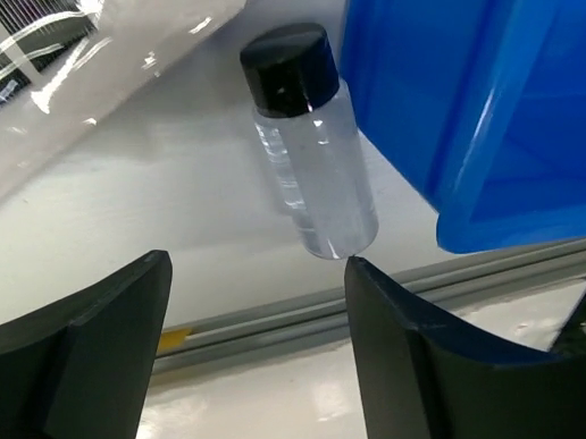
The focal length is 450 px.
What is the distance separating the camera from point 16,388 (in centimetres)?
6.2

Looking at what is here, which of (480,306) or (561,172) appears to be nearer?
(561,172)

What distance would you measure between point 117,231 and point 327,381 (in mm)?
181

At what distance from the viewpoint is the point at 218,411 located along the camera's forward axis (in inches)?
11.10

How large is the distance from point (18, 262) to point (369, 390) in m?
0.149

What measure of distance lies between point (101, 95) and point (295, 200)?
0.259 ft

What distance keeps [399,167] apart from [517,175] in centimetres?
3.7

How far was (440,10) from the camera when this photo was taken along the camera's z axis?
11.2cm

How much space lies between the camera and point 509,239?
0.418 feet

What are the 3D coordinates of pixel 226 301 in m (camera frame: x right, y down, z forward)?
(-0.035, 0.042, 0.231)

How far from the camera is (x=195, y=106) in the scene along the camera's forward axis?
0.163 metres

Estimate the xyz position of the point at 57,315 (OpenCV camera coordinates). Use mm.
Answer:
(-48, 20, 88)

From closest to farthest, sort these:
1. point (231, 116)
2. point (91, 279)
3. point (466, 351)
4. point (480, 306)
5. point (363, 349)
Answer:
point (466, 351), point (363, 349), point (231, 116), point (91, 279), point (480, 306)

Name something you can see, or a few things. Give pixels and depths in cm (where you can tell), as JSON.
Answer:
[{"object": "grey metal rail", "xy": [320, 318], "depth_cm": 26.7}, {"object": "white strip palette", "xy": [24, 60], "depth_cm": 13.5}, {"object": "small clear tube", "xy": [310, 158]}]

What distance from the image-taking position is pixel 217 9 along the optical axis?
0.477 feet

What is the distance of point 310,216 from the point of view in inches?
6.93

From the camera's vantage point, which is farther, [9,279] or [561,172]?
[9,279]

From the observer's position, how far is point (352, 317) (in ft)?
0.447
